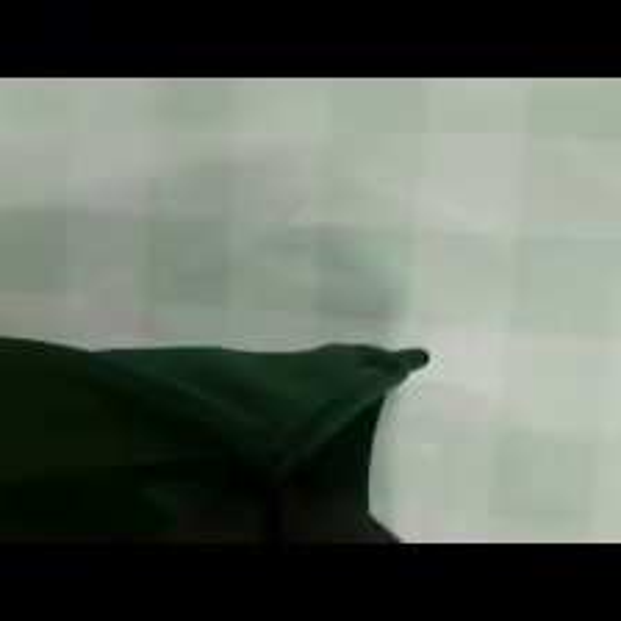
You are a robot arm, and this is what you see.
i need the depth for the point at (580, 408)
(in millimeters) It's 259mm away.
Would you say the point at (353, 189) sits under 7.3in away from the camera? no
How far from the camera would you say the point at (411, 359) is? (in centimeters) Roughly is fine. Roughly 27cm.
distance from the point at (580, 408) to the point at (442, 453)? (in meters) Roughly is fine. They're about 0.06m apart.
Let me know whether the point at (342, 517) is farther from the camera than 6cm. yes
